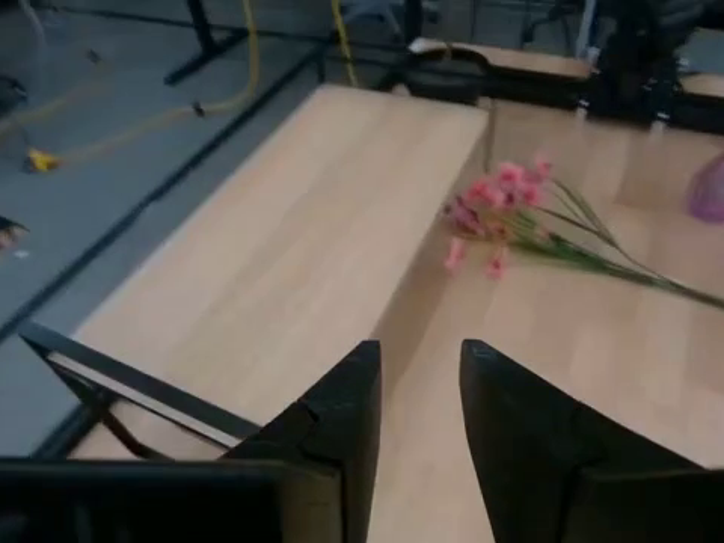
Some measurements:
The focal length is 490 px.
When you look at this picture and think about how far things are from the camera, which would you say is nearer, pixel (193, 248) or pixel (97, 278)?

Pixel (193, 248).

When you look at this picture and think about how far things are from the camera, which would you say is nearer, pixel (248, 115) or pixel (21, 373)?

Pixel (21, 373).

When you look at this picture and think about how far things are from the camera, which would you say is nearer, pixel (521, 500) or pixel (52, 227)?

Pixel (521, 500).

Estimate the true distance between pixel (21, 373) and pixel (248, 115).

1.56 meters.

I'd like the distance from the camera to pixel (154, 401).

0.29 meters.

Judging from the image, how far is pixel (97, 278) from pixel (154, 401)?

1.73 meters.

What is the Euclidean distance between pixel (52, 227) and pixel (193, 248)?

2.01 meters.

